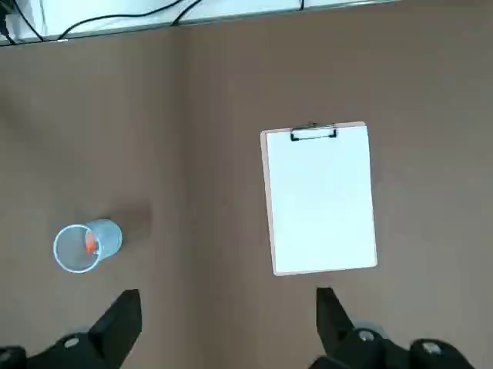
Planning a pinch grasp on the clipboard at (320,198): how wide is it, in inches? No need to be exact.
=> Somewhere near 9in.
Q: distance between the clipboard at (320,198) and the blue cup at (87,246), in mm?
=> ~484mm
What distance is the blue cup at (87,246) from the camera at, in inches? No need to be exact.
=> Its depth is about 23in.
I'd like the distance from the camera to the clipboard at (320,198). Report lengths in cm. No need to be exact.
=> Looks like 63cm.
